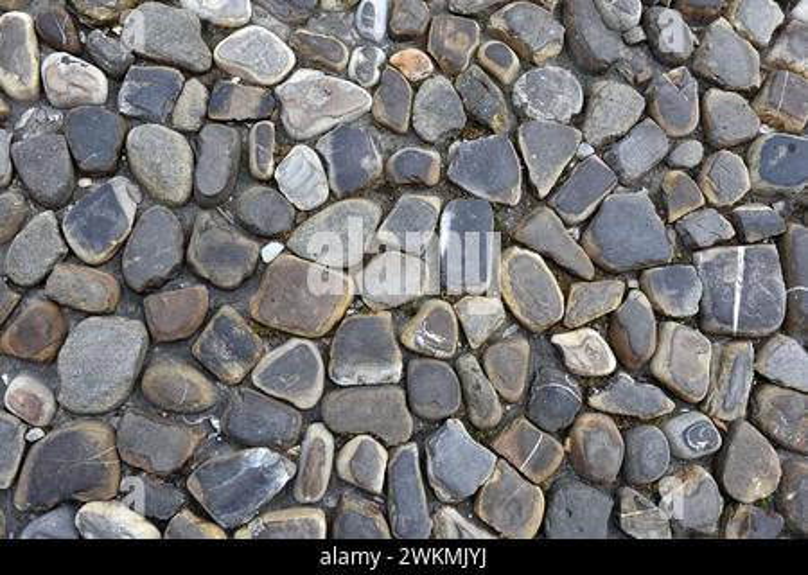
The distance between the lens and the dark blue-gray stone at (x=239, y=484) is 1.64 meters.
The brown stone at (x=176, y=313) is at a depth of 1.69 meters.
The depth at pixel (x=579, y=256) is 1.75 meters.
The camera is separated from pixel (x=701, y=175) by 1.82 meters.
Pixel (x=413, y=484) has a depth from the camera of 1.66 meters.
The distance between the lens and pixel (x=56, y=168) is 1.71 meters.
